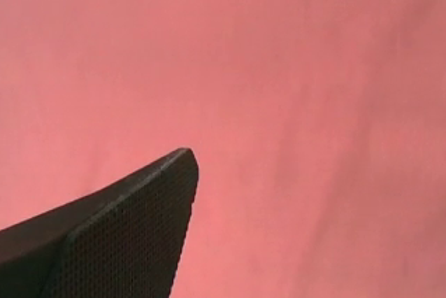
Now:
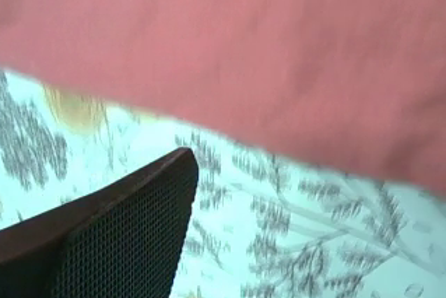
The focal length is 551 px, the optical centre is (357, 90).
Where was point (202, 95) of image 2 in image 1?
out of view
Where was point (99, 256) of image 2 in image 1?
on the gripper
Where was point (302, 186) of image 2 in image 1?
out of view
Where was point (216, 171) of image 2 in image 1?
out of view
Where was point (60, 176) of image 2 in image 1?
out of view
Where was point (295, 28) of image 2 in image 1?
out of view
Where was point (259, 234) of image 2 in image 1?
out of view
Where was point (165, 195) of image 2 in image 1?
on the gripper
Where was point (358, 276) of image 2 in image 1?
out of view
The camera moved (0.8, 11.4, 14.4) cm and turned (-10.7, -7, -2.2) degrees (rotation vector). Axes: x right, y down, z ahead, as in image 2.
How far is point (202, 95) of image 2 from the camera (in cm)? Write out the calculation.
In image 1: out of view, so can't triangulate
Estimated depth ~ 22.5 cm
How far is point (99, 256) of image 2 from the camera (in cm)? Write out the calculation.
In image 1: it moves with the camera, so can't triangulate
Estimated depth ~ 9.4 cm
